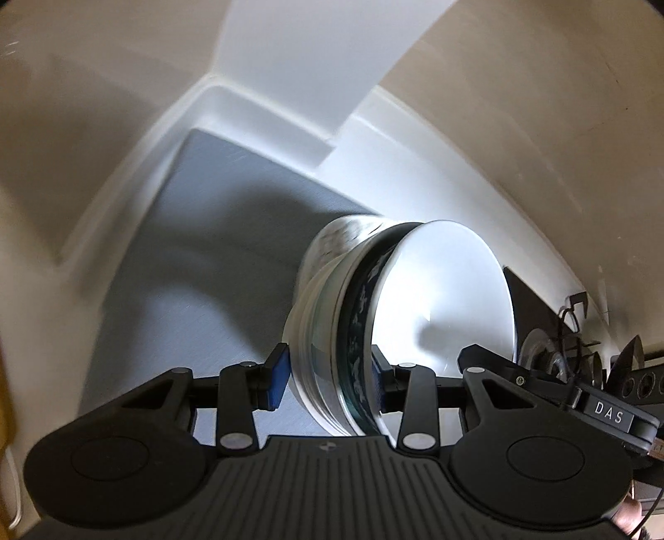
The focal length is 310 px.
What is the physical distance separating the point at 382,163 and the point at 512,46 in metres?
0.24

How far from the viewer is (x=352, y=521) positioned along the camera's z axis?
40mm

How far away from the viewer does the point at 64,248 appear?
152 millimetres

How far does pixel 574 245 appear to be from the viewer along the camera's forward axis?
1.605 ft

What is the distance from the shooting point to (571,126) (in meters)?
0.29

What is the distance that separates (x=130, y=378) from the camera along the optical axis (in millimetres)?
196

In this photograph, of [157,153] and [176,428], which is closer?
[176,428]

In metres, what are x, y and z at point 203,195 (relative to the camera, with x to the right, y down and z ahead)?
(-0.113, -0.076, 0.254)

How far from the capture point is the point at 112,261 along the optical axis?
0.21 m

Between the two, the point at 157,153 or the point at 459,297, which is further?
the point at 157,153

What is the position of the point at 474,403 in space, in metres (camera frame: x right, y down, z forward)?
(0.040, 0.034, 0.075)

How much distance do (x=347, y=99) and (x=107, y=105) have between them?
20.4cm

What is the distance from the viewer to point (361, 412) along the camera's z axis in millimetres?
122

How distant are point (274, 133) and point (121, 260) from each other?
193 mm

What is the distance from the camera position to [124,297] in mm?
208

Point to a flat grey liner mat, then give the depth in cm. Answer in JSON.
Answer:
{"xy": [198, 233], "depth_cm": 24.8}

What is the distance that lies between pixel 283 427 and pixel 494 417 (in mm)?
218

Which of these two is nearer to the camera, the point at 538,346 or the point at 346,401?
the point at 346,401
